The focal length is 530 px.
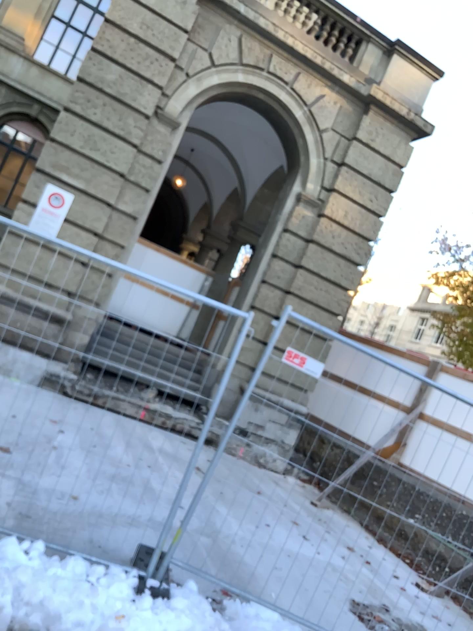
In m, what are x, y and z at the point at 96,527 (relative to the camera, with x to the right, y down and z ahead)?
(-1.09, 1.70, 4.14)

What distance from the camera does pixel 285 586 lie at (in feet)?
13.7

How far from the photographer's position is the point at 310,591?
157 inches

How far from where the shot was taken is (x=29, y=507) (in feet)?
13.1

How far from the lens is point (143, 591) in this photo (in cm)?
328

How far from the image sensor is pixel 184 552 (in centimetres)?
420

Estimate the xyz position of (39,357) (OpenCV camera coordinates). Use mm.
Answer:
(-1239, 307, 3350)

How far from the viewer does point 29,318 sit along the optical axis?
3.31m

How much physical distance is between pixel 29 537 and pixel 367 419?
2524mm

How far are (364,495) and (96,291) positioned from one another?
2.21 m

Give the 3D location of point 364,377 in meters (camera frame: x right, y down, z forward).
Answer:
(0.86, 0.46, 3.56)

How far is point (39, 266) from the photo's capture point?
3.30 m

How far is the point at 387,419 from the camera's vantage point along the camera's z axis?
3527mm

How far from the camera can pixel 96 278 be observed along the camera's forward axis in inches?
132
